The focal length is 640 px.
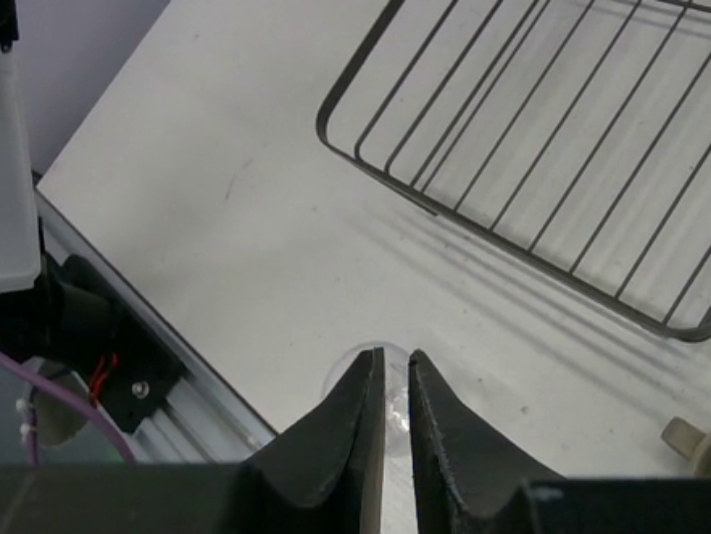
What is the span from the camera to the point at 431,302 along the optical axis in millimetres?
424

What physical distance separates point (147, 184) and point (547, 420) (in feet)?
1.439

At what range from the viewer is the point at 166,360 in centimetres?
51.3

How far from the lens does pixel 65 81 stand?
72.5 cm

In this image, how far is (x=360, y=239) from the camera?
47.2 centimetres

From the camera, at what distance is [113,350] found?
0.542 m

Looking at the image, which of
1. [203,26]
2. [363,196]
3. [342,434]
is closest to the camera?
[342,434]

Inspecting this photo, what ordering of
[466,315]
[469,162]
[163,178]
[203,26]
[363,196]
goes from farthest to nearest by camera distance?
[203,26], [163,178], [363,196], [469,162], [466,315]

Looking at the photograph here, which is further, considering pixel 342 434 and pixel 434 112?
pixel 434 112

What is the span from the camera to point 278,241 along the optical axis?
0.512 m

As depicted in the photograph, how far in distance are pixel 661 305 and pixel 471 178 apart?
155mm

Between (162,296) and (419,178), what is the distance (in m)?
0.249

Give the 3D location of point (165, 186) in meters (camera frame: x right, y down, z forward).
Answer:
(-0.177, -0.075, 0.608)

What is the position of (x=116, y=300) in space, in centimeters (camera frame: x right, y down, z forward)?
(-20.8, 3.0, 56.8)

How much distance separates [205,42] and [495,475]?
656mm

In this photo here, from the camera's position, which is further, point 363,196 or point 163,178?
point 163,178

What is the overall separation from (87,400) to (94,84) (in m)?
0.394

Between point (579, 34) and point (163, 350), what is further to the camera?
point (163, 350)

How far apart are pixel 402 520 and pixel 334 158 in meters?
0.277

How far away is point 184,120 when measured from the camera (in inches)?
24.76

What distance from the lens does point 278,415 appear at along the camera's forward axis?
455mm

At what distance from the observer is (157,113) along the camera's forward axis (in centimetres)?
65.4

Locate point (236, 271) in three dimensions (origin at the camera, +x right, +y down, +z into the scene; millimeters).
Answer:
(-96, 4, 524)
